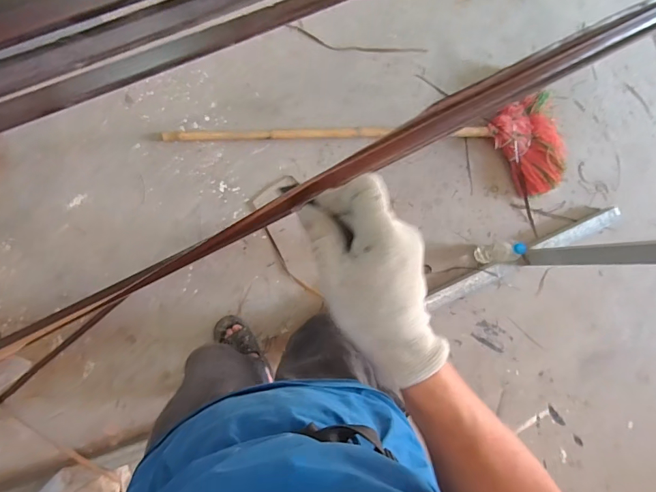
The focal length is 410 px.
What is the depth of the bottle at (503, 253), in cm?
130.0
